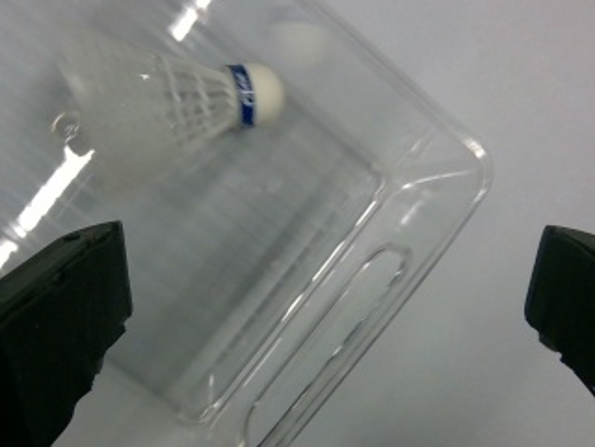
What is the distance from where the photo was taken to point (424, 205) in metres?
0.20

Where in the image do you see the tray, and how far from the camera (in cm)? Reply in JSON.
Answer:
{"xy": [415, 185], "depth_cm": 19.5}

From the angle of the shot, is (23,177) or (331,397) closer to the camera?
(23,177)

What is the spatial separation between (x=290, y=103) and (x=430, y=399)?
161mm

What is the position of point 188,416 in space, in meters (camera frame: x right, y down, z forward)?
(-0.051, 0.091, 0.188)

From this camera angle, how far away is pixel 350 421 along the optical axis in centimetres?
19.9

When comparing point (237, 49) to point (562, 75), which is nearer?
point (237, 49)

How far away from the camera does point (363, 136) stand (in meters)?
0.19

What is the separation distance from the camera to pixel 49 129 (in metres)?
0.17

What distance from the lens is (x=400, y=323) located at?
199mm

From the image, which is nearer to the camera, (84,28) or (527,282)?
(84,28)

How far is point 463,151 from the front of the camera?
197 mm

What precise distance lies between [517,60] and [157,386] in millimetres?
232

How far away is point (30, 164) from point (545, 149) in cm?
24.1

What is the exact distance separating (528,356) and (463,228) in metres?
0.08

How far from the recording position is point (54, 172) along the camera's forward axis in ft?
0.56

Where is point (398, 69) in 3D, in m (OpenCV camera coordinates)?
(0.047, -0.072, 0.189)

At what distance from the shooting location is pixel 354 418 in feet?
0.65
